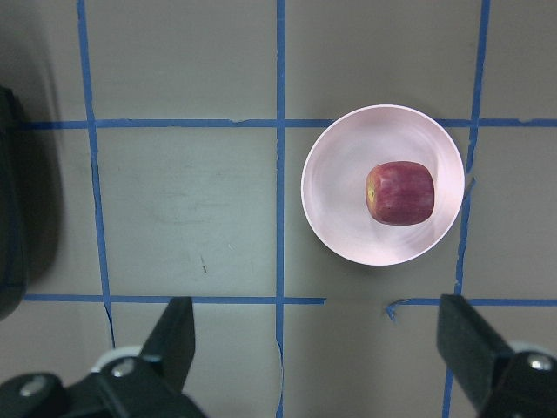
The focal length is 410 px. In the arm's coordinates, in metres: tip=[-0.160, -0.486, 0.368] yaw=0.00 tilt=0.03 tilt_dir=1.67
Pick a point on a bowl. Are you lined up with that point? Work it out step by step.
Bowl: at (370, 137)
Where the gripper would land: (302, 190)
Error right in the picture ≈ 0.084 m
Error up in the picture ≈ 0.061 m
Picture right, in the arm's axes = (cos(yaw), sin(yaw)) = (cos(0.00), sin(0.00)) = (1.000, 0.000)
Picture up, in the arm's axes = (-sin(yaw), cos(yaw)) = (0.000, 1.000)
Move = error right × picture right + error up × picture up = 0.084 × (1.000, 0.000) + 0.061 × (0.000, 1.000) = (0.084, 0.061) m
Target = tip + move = (-0.160, -0.486) + (0.084, 0.061) = (-0.076, -0.425) m
Distance to move = √(0.084² + 0.061²) = 0.104 m
Lined up (within 0.02 m)? 0.104 ≥ 0.02, so no
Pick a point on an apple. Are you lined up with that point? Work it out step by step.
Apple: at (399, 186)
Where the gripper would land: (302, 190)
Error right in the picture ≈ 0.104 m
Error up in the picture ≈ 0.008 m
Picture right, in the arm's axes = (cos(yaw), sin(yaw)) = (cos(0.00), sin(0.00)) = (1.000, 0.000)
Picture up, in the arm's axes = (-sin(yaw), cos(yaw)) = (0.000, 1.000)
Move = error right × picture right + error up × picture up = 0.104 × (1.000, 0.000) + 0.008 × (0.000, 1.000) = (0.104, 0.008) m
Target = tip + move = (-0.160, -0.486) + (0.104, 0.008) = (-0.056, -0.478) m
Distance to move = √(0.104² + 0.008²) = 0.104 m
Lined up (within 0.02 m)? 0.104 ≥ 0.02, so no
